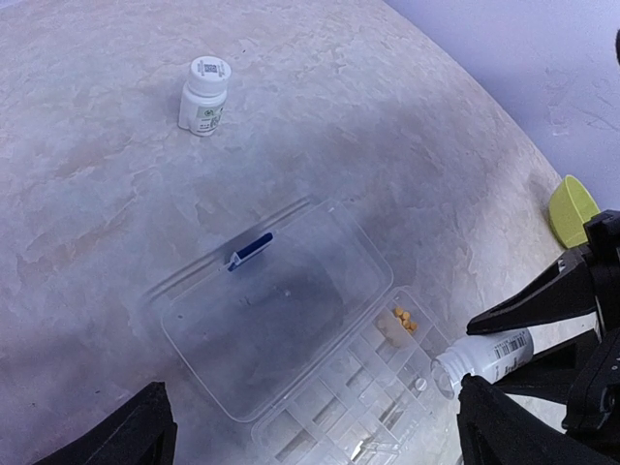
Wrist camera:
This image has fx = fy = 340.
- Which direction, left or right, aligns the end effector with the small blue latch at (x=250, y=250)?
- left
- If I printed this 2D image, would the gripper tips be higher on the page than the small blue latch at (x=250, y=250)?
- no
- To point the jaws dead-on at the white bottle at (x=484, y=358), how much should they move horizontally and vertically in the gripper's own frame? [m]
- right 0.087 m, down 0.036 m
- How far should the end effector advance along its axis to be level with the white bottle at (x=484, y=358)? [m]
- 0.044 m
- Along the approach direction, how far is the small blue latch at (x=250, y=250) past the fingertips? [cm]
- 9.9 cm
